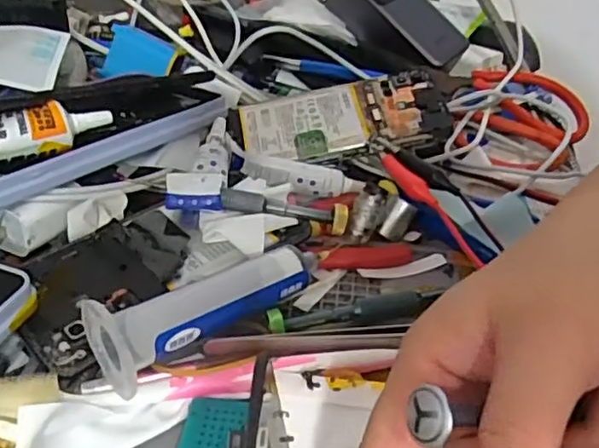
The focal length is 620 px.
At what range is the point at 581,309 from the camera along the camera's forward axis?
184 millimetres

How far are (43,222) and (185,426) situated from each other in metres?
0.144

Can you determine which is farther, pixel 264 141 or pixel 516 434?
pixel 264 141

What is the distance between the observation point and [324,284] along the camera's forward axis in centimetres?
34.0

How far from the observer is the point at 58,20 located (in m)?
0.490

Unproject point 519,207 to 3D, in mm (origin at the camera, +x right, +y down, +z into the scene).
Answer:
(129, -10, 363)

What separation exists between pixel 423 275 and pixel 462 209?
0.146 feet

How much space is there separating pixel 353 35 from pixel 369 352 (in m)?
0.370

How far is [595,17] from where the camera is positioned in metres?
0.914

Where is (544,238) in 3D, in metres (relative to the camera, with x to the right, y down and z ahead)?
(0.087, 0.005, 0.220)

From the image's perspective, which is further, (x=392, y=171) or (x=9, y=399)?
(x=392, y=171)

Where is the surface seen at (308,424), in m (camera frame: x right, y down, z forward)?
(0.004, 0.083, 0.254)

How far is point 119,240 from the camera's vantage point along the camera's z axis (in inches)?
12.74

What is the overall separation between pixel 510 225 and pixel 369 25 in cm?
27.6

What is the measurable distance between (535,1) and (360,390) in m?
0.836

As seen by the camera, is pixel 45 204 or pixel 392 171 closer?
pixel 45 204

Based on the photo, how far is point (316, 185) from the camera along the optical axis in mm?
390

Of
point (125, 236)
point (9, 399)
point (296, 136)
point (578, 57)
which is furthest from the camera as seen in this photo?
point (578, 57)

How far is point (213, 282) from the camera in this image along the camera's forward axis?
0.948 feet

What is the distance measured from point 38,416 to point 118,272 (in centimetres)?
8.9

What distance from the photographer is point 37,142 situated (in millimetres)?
327

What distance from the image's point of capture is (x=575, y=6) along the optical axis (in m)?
0.913

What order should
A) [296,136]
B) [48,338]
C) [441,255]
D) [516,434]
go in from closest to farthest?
[516,434] < [48,338] < [441,255] < [296,136]
